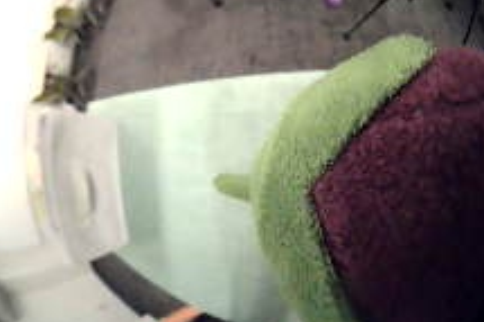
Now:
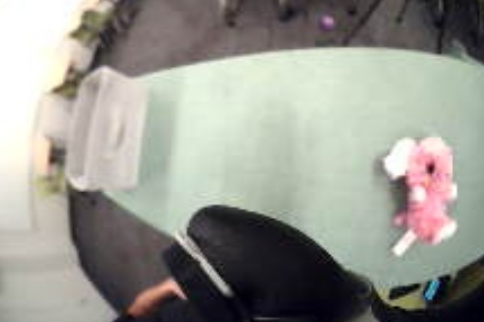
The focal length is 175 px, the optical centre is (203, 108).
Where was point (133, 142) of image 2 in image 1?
[112, 198]
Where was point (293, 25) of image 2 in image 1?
[293, 1]
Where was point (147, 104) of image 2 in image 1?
[119, 142]
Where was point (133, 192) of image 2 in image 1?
[128, 249]
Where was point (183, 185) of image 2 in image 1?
[183, 257]
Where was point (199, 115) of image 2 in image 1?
[191, 178]
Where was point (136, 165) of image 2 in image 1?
[122, 221]
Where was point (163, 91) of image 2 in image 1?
[134, 126]
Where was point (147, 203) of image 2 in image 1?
[144, 262]
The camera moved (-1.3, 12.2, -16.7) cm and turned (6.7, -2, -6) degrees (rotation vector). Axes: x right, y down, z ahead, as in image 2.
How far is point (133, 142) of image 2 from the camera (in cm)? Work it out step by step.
Match in image 1: (112, 198)
Lens distortion: too large to triangulate
Depth ≈ 49.4 cm
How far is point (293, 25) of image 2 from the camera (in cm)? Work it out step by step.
Match in image 1: (293, 1)
Lens distortion: too large to triangulate
Depth ≈ 108.5 cm
